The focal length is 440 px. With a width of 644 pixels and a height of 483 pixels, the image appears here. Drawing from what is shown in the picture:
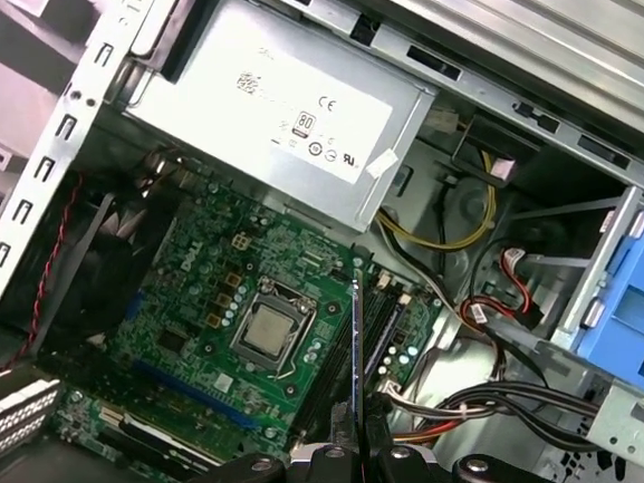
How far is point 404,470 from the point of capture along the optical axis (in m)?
0.10

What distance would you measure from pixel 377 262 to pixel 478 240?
8.6 cm

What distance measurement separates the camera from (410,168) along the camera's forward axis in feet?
1.22

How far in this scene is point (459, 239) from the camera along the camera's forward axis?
367 millimetres

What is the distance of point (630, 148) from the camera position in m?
0.20

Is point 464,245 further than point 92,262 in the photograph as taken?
Yes

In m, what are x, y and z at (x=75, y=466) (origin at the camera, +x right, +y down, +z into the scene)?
(-0.192, 0.176, 0.341)

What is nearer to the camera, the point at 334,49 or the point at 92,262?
the point at 334,49

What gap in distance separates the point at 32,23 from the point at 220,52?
25.7cm

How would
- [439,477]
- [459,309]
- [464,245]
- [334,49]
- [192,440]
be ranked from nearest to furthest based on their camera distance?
[439,477] < [334,49] < [192,440] < [464,245] < [459,309]

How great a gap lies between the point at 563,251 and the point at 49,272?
27.8 centimetres

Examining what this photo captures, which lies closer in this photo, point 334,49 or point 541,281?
point 334,49

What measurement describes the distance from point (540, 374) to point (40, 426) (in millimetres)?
379

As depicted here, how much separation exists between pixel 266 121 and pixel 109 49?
7.8 cm

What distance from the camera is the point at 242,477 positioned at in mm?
94

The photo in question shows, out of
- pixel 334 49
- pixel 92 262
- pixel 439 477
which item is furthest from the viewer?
pixel 92 262

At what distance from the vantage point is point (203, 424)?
1.042 feet

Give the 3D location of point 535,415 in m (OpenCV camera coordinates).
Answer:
(0.135, 0.110, 0.273)

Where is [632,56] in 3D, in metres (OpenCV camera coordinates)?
(0.140, -0.084, 0.197)

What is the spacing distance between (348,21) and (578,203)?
17.6 cm

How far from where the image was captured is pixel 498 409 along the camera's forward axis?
0.30 meters

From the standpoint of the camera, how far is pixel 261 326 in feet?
1.16

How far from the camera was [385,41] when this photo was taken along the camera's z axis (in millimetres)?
209
